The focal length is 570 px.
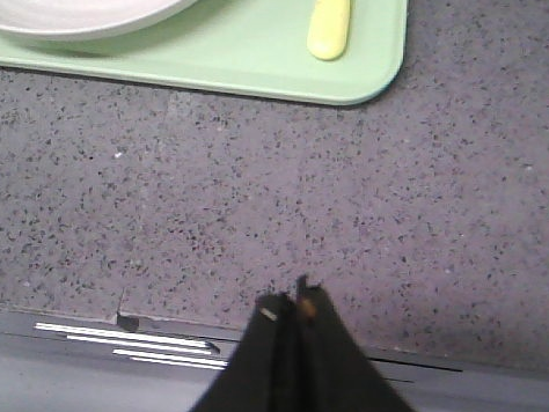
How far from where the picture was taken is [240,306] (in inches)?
10.98

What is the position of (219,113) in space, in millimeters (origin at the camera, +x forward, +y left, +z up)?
(314, 30, 51)

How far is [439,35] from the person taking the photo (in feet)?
1.068

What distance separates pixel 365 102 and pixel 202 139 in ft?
0.303

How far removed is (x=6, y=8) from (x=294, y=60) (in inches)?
6.87

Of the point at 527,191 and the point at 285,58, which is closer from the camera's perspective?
the point at 527,191

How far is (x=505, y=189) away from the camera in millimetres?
293

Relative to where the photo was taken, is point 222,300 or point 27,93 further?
point 27,93

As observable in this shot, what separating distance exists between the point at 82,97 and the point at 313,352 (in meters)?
0.272

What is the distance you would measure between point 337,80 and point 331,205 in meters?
0.073

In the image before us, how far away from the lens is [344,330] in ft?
0.318

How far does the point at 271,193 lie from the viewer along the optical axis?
0.976ft

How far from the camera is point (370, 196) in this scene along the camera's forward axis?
29.5 cm

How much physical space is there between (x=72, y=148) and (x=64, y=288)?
3.01 inches

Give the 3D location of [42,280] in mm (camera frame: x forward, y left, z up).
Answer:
(287, 115, -37)

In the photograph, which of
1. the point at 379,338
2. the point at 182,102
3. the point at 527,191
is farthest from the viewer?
the point at 182,102

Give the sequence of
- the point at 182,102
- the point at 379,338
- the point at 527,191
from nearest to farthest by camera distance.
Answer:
1. the point at 379,338
2. the point at 527,191
3. the point at 182,102

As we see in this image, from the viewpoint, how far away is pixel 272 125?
311mm

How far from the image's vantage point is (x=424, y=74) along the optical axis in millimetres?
317

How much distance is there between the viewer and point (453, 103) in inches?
12.22

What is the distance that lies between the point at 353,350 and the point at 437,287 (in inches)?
7.88

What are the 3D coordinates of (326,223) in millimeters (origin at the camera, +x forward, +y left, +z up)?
(291, -26, -9)

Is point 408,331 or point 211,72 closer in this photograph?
point 408,331
